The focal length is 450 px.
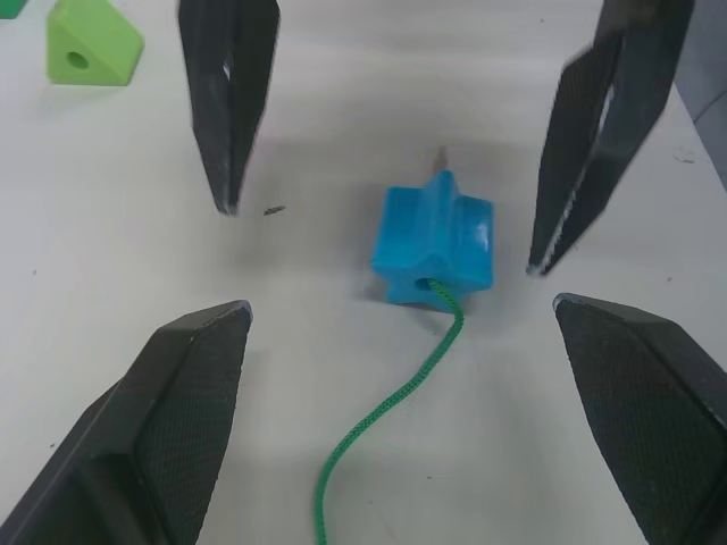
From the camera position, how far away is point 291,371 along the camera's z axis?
0.395 feet

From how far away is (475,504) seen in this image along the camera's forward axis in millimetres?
104

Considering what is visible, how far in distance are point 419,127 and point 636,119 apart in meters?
0.09

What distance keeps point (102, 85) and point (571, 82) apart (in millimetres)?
180

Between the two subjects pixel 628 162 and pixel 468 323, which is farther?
pixel 468 323

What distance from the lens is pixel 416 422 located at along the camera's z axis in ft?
0.38

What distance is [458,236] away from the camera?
4.73 inches

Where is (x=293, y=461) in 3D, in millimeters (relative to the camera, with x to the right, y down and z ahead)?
(-17, 46, 108)

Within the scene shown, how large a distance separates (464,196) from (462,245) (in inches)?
0.68

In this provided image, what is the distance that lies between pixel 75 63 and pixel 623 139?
0.644ft

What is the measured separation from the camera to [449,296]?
0.12 m

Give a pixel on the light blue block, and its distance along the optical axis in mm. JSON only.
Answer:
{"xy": [435, 251], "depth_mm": 110}

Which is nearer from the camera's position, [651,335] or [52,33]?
[651,335]

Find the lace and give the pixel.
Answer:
(392, 403)

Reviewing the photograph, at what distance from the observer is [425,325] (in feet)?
0.42

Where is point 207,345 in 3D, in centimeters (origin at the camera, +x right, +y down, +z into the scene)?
(-2.7, 1.3, 7.6)

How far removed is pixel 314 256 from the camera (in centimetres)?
14.0

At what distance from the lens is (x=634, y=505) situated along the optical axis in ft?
0.23

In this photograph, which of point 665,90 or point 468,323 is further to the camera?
point 468,323
